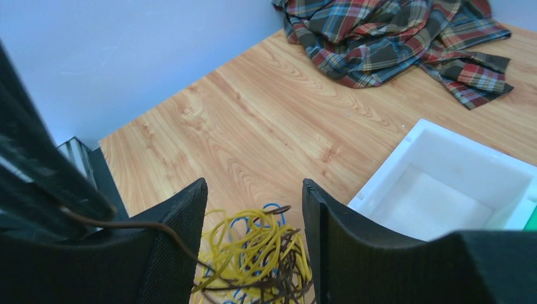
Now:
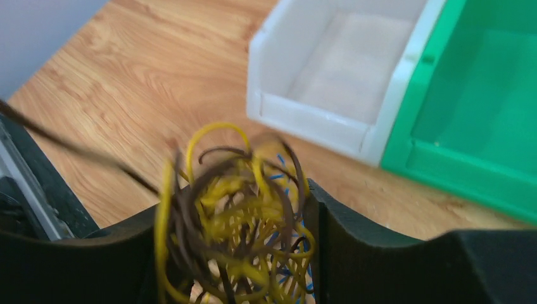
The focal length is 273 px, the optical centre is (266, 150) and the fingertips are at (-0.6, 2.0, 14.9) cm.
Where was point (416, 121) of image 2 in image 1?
out of view
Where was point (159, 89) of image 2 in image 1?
[240, 183]
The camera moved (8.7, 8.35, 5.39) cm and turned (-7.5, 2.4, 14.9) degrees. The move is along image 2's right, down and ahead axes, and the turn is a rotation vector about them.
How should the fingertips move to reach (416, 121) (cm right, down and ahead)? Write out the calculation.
Same point in image 1: out of view, so can't triangulate
Estimated depth ≈ 17.2 cm
Right of the camera ≈ 9.6 cm
Down from the camera ≈ -1.9 cm
Offset = (right, down, depth) - fingertips = (9.6, -1.9, 17.2) - (-0.6, 2.0, 14.9) = (10.2, -3.9, 2.3) cm
Between the fingers? no
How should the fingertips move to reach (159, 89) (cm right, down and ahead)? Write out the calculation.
Same point in image 1: (240, 183)
Lens distortion: small
With the camera's turn undone = (240, 183) rotated by (7.5, -2.4, -14.9) degrees = (234, 155)
Disparity in x = 234 - 159 = 75 px
Pixels from centre = 234 - 266 = -32 px
Depth = (focal length * move right - pixels from centre * move ahead) / disparity = (273 * 8.7 - (-32) * 5.39) / 75 = (2375.1 - (-172.48)) / 75 = 2547.58 / 75 = 34.0 cm
Right of the camera = (x - centre x) * depth / focal length = (159 - 266) * 34.0 / 273 = -13.3 cm
Down from the camera = (y - centre y) * depth / focal length = (89 - 150) * 34.0 / 273 = -7.6 cm
Offset = (right, down, depth) - fingertips = (-13.3, -7.6, 34.0) - (-0.6, 2.0, 14.9) = (-12.7, -9.6, 19.1) cm
Between the fingers? no
